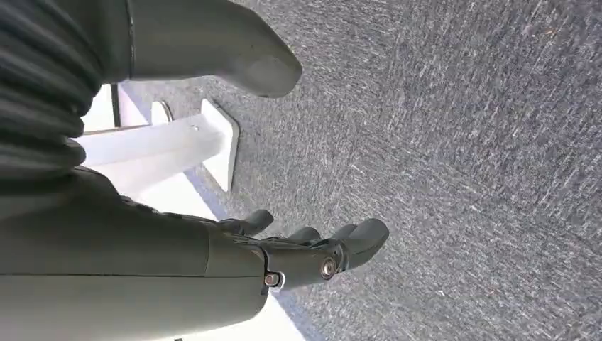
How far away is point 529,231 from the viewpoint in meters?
0.507

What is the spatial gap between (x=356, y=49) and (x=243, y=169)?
2.254 ft

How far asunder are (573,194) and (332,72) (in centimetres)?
52.5

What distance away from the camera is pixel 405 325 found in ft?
2.501

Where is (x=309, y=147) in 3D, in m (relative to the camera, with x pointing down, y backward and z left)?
(-0.072, -0.882, -0.023)

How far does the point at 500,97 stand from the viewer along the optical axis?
0.495m

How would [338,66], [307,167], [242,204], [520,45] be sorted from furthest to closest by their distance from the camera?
[242,204] > [307,167] > [338,66] > [520,45]

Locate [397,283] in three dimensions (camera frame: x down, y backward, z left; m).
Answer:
(0.272, -0.752, -0.236)

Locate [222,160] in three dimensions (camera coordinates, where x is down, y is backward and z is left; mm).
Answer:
(-50, -1255, 321)

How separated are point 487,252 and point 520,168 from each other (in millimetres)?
173

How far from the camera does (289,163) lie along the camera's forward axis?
3.188 ft

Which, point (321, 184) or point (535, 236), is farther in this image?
point (321, 184)

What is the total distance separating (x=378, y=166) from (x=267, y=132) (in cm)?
44.1

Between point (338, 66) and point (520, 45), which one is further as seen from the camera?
point (338, 66)

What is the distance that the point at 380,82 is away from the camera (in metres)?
0.659

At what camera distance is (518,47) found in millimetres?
462

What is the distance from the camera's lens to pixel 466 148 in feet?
1.821

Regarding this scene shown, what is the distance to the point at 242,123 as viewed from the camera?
113.4 cm

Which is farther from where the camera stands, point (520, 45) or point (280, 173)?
point (280, 173)

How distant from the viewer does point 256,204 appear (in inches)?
47.18

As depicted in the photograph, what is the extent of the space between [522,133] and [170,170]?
102.3cm

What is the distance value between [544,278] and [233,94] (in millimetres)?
1020

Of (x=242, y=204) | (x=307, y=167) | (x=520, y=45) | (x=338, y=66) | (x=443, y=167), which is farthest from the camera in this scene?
(x=242, y=204)
